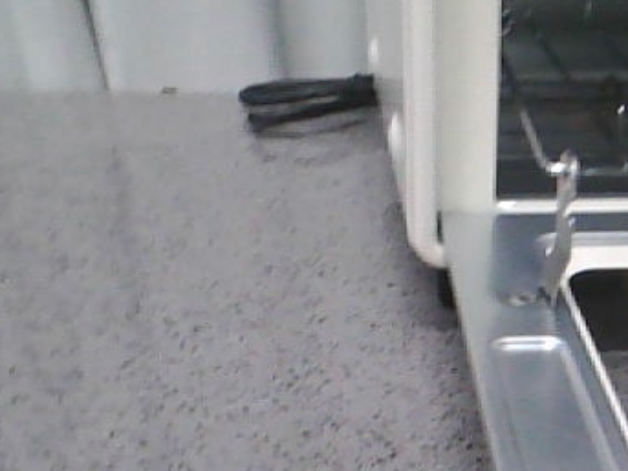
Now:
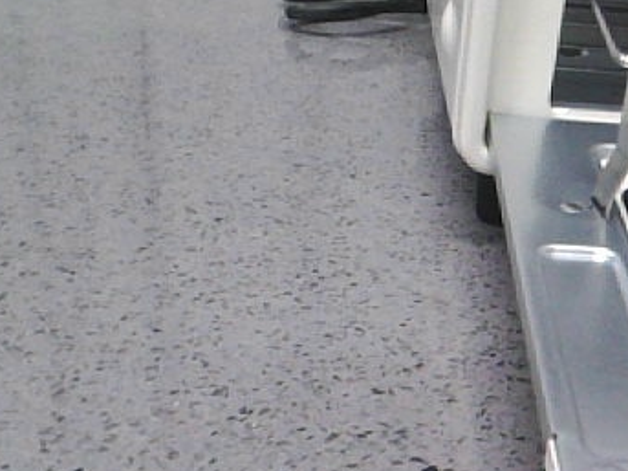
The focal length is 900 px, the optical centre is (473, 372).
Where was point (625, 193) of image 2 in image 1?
[570, 279]
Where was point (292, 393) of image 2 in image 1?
out of view
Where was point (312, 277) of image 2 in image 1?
[287, 378]
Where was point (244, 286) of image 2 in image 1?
[224, 393]
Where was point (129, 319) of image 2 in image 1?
[116, 435]
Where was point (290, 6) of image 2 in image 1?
[252, 111]
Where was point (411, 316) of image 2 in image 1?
[382, 407]
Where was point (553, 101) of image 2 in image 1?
[499, 196]
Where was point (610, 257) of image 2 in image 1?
[558, 345]
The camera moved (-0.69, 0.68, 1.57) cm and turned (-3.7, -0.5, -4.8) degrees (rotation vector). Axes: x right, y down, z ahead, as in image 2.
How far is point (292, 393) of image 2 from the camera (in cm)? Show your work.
Match in image 1: out of view, so can't triangulate
Depth ≈ 22.0 cm
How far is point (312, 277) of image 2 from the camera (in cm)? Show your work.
Match in image 1: (287, 378)
Lens distortion: small
Corrected for the turn = (287, 378) rotated by (3.7, 0.5, 4.8) degrees = (297, 305)
Parallax in y = 305 − 277 = 28 px
Pixels from centre = 305 − 372 = -67 px
Depth = (focal length × move down − pixels from centre × move ahead) ÷ parallax = (900 × 0.68 − (-67) × 1.57) ÷ 28 = (612 − (-105.19)) ÷ 28 = 717.19 ÷ 28 = 25.6 cm
